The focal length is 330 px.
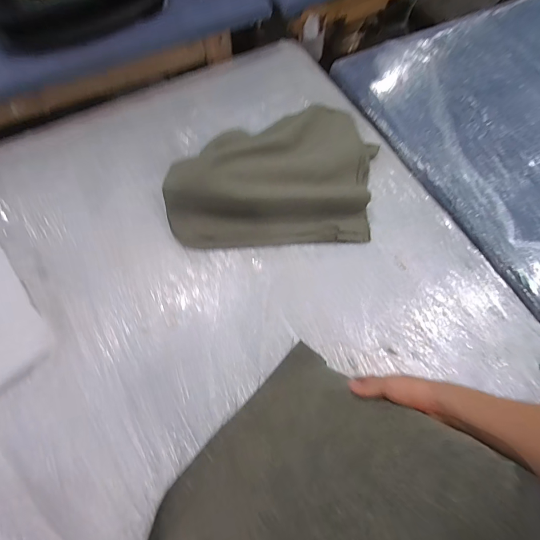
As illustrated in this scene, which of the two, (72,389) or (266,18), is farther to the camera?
(266,18)

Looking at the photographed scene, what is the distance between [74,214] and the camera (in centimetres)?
82.1

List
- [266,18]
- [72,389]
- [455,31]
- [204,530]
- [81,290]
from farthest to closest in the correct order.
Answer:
[455,31], [266,18], [81,290], [72,389], [204,530]

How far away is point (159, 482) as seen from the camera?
60.6cm

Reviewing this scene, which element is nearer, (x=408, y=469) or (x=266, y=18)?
(x=408, y=469)

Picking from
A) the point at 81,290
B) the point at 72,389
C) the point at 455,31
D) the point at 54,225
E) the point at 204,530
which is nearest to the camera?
the point at 204,530

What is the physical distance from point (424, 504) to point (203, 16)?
1.188m

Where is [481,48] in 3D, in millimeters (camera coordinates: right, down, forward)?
(649, -681, 1023)

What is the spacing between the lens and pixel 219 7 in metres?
0.945

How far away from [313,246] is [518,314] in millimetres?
465

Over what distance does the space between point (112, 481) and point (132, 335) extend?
0.267 meters

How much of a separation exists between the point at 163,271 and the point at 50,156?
484 millimetres

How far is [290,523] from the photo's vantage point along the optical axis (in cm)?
42.0

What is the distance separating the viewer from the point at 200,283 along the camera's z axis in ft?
2.496

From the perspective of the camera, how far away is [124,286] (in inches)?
29.21

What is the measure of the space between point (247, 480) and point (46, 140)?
0.997m

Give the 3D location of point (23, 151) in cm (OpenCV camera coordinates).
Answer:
(-67.6, -32.4, 91.1)

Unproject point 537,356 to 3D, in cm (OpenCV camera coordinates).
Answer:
(54.9, 17.7, 68.3)

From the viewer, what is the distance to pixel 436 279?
2.438 feet

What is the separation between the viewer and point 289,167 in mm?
788

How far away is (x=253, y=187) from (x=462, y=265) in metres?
0.510

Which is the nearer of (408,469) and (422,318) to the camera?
(408,469)

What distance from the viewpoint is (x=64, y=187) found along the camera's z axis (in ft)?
2.782
